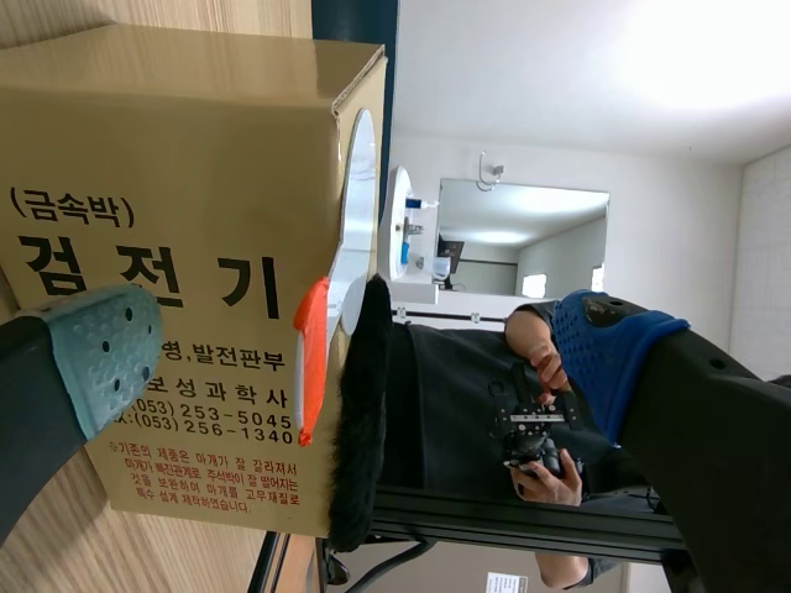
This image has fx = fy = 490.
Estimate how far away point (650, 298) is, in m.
2.626
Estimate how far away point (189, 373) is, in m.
0.155
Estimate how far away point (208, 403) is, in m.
0.163
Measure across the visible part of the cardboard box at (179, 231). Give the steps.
True span ≈ 19.2 cm
Opposite edges: (158, 513), (195, 33)
Apparent span = √((195 - 158)² + (513 - 33)²) = 481 px
